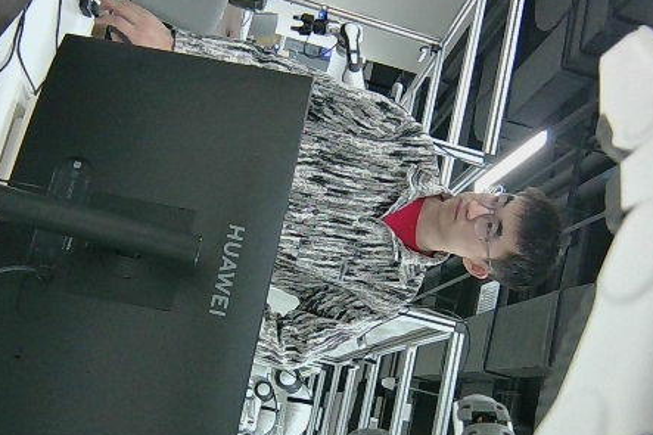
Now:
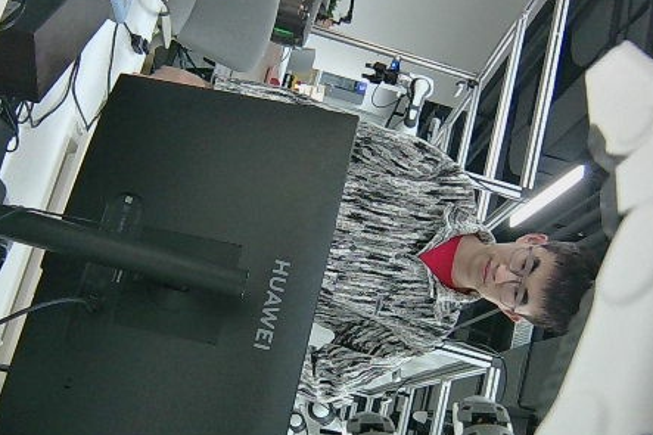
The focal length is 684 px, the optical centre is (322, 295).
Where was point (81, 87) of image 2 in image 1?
[27, 49]
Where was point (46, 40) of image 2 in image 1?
out of view
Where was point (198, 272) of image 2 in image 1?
[149, 237]
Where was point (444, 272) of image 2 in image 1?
[408, 234]
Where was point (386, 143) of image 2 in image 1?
[348, 102]
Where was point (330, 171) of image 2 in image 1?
[285, 135]
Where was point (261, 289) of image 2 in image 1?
[216, 255]
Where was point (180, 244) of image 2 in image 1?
[132, 209]
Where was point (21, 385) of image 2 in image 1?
out of view
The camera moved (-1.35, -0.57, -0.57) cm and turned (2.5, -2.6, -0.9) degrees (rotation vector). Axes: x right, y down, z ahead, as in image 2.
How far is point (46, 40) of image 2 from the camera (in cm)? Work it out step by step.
Same point in image 1: out of view, so can't triangulate
Depth ≈ 69.2 cm
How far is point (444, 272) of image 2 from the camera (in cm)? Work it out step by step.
Same point in image 1: (408, 234)
Lens distortion: small
With the camera's turn undone = (408, 234) rotated by (-2.5, 2.6, 0.9) degrees = (440, 265)
Parallax in y = 265 - 272 = -7 px, too small to triangulate
Depth ≈ 151.1 cm
